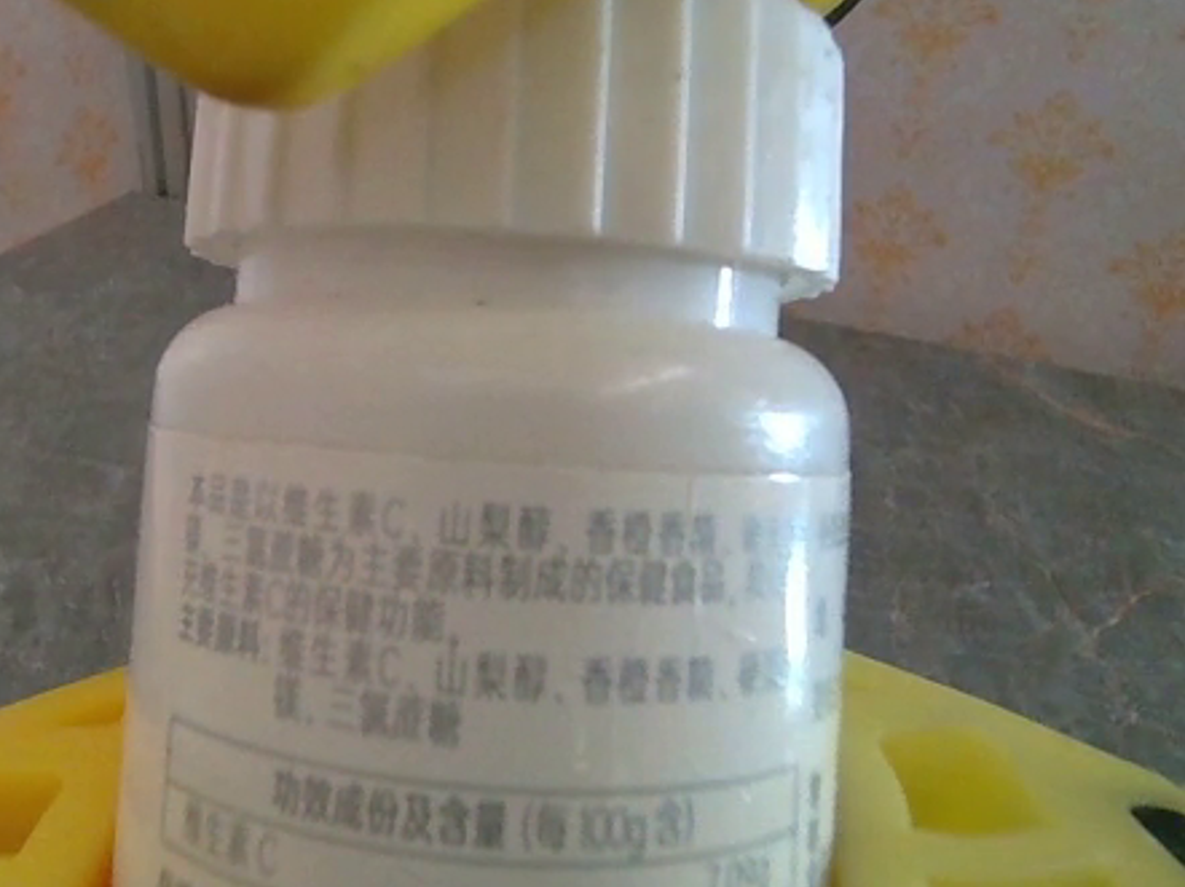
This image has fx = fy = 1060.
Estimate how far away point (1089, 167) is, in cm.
54.4
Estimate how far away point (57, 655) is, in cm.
34.1
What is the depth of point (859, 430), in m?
0.474
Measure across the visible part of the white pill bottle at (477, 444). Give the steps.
True span ≈ 3.9 cm
Opposite edges: (151, 430), (848, 460)
Span in pixels = √((848 − 151)² + (460 − 430)²) = 698 px
